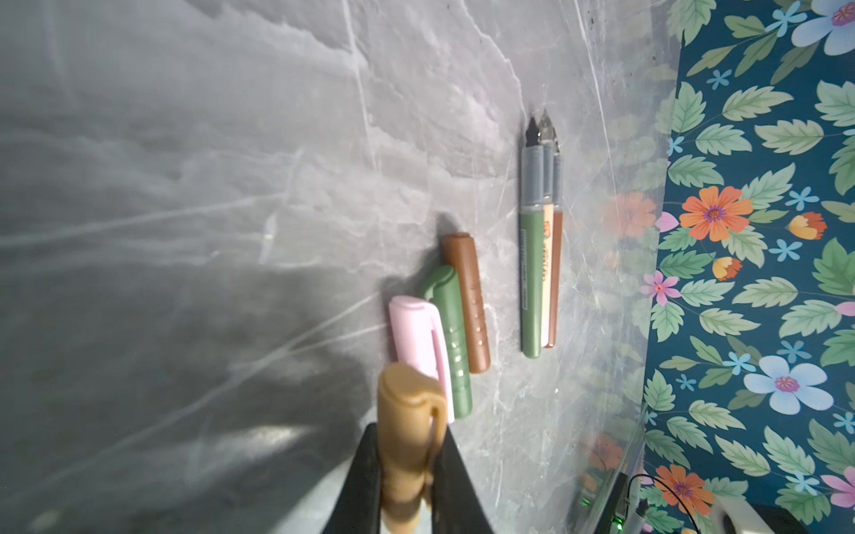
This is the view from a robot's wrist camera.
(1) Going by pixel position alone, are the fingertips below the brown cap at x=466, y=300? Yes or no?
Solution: Yes.
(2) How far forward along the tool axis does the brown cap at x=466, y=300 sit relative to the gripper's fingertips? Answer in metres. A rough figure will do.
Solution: Roughly 0.04 metres.
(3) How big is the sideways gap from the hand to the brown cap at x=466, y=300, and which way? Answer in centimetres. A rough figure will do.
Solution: Best guess: 2 centimetres to the right.
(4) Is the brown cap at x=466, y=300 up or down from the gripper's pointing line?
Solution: The gripper should go up.
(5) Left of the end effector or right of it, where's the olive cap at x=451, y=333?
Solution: Right, judging by the image.
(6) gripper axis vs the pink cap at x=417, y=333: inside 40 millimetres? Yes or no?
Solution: yes
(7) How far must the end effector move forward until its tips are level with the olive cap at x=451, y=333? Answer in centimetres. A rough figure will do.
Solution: 3 centimetres in the pointing direction.
